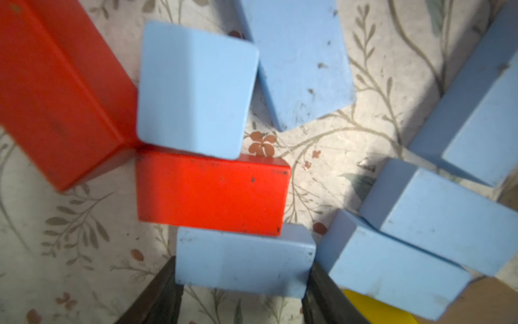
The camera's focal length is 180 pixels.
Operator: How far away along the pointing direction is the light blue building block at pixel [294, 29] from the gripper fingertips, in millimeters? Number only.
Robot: 9
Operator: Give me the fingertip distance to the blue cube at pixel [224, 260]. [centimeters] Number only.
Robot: 2.4
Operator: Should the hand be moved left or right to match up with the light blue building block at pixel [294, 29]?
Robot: right
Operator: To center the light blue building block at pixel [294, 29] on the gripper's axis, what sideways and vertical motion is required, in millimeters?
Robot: right by 16, up by 97
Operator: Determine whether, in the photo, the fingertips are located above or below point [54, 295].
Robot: above
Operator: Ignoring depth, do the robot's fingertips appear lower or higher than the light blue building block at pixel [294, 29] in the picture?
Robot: lower
